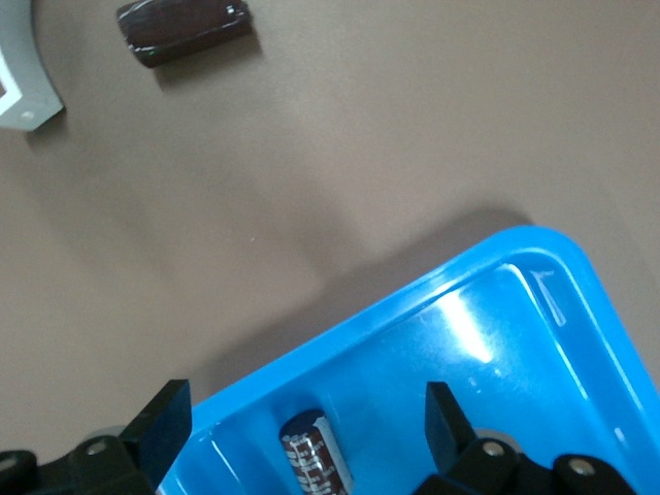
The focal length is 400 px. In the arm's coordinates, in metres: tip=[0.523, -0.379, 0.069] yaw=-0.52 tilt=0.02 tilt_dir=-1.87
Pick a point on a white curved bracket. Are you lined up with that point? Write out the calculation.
White curved bracket: at (28, 97)
Spot straight below the gripper: (313, 360)
Error right in the image ≈ -0.145 m
Error up in the image ≈ 0.141 m
Image right, in the arm's axes = (cos(yaw), sin(yaw)) = (cos(-0.52), sin(-0.52)) = (0.868, -0.497)
Image up, in the arm's axes = (-sin(yaw), cos(yaw)) = (0.497, 0.868)
Move = error right * image right + error up * image up = -0.145 * (0.868, -0.497) + 0.141 * (0.497, 0.868) = (-0.056, 0.194) m
Goal = tip + move = (0.523, -0.379) + (-0.056, 0.194) = (0.467, -0.185) m
Distance to move = sqrt((-0.056)^2 + 0.194^2) = 0.202 m
Lined up (within 0.02 m)? 0.202 >= 0.02, so no
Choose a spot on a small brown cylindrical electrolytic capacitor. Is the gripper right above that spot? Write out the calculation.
Small brown cylindrical electrolytic capacitor: at (307, 440)
Spot straight below the gripper: (313, 360)
Error right in the image ≈ -0.005 m
Error up in the image ≈ -0.046 m
Image right, in the arm's axes = (cos(yaw), sin(yaw)) = (cos(-0.52), sin(-0.52)) = (0.868, -0.497)
Image up, in the arm's axes = (-sin(yaw), cos(yaw)) = (0.497, 0.868)
Move = error right * image right + error up * image up = -0.005 * (0.868, -0.497) + (-0.046) * (0.497, 0.868) = (-0.027, -0.037) m
Goal = tip + move = (0.523, -0.379) + (-0.027, -0.037) = (0.496, -0.416) m
Distance to move = sqrt((-0.027)^2 + (-0.037)^2) = 0.046 m
Lined up (within 0.02 m)? 0.046 >= 0.02, so no
